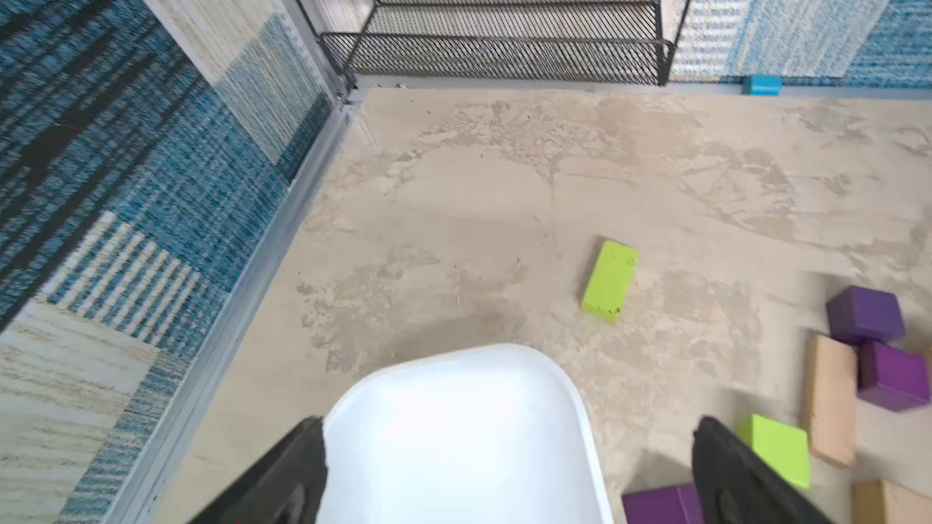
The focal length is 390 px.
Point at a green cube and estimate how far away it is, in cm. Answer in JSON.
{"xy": [604, 294], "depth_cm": 30.4}
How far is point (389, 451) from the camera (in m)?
0.266
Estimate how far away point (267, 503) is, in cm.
7.2
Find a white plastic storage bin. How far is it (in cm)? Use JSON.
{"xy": [466, 485], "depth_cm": 25.3}
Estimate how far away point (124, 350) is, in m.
0.316
